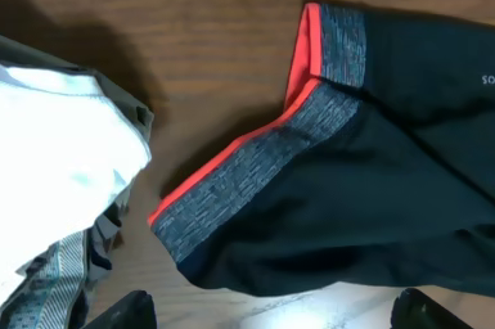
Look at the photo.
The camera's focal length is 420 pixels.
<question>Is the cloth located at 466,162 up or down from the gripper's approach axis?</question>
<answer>In the gripper's frame, the vertical direction toward the cloth located at 466,162 is down.</answer>
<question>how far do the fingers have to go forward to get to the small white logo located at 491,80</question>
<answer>Along the gripper's pointing direction, the small white logo located at 491,80 lies ahead of the fingertips by 28.9 centimetres.</answer>
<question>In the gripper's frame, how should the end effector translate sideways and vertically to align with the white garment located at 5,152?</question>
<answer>To line the gripper up with the white garment located at 5,152 in its own frame, it should move 16.1 centimetres to the left and 3.1 centimetres down.</answer>
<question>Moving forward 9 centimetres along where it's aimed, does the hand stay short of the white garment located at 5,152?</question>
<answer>Yes</answer>
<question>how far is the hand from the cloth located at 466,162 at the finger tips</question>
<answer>Measured at the fingertips, my distance to the cloth located at 466,162 is 29.7 centimetres.</answer>
